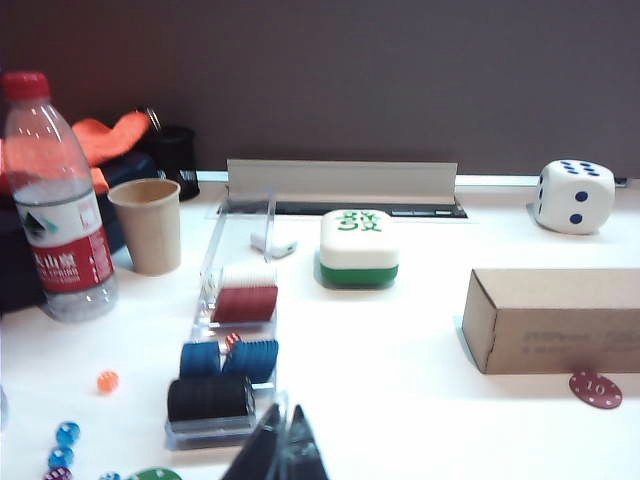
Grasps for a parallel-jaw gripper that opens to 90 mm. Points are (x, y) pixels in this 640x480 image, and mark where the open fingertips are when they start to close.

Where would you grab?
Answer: [[260, 224], [282, 224]]

